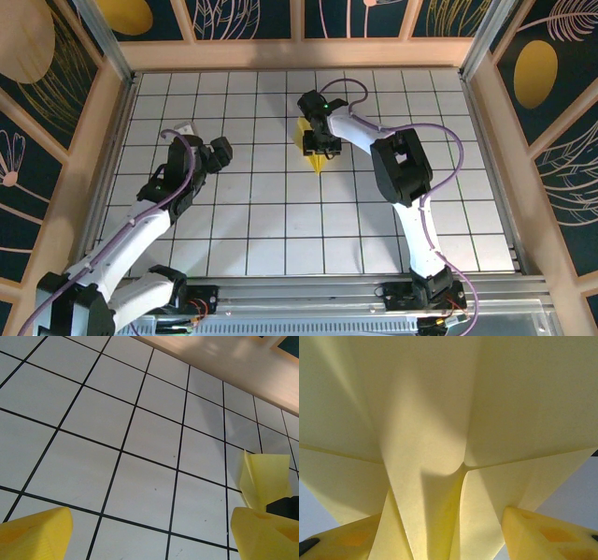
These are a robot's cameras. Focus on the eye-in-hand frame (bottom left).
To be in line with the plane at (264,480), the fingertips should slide 9 inches right.
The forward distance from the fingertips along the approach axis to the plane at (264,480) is 9 inches.
